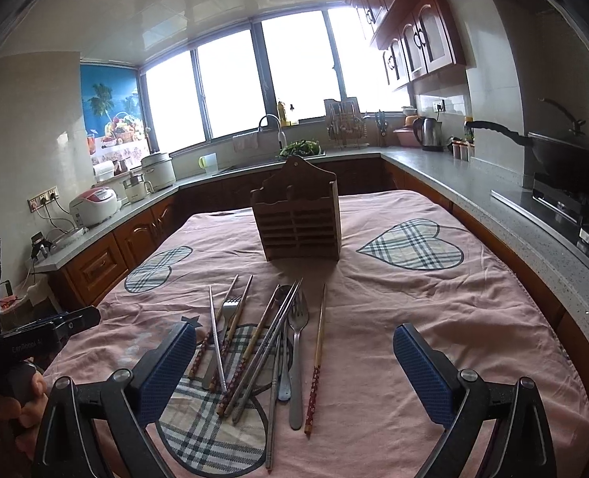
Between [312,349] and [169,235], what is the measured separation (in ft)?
5.06

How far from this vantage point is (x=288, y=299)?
13.33 inches

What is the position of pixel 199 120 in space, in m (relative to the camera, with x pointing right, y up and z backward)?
(-0.959, 1.216, -2.133)

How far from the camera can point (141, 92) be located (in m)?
1.94

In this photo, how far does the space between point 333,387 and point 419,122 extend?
5.449 ft

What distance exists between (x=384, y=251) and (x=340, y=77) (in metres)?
2.06

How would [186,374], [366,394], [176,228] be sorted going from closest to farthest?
1. [366,394]
2. [186,374]
3. [176,228]

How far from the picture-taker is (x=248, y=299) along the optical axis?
36.6cm

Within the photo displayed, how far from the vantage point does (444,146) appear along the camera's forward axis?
1.30 metres

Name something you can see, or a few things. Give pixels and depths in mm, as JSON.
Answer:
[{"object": "wooden holder", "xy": [298, 224], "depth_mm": 425}]

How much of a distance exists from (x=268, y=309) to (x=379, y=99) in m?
2.21

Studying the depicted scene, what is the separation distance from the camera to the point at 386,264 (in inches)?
15.23

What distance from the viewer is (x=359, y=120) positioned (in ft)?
5.44

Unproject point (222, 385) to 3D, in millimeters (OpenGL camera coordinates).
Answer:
(-76, -153, -216)

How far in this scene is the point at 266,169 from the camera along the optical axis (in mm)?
1530

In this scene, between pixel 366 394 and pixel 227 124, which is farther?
pixel 227 124

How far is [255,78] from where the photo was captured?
1924 mm

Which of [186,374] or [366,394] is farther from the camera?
[186,374]
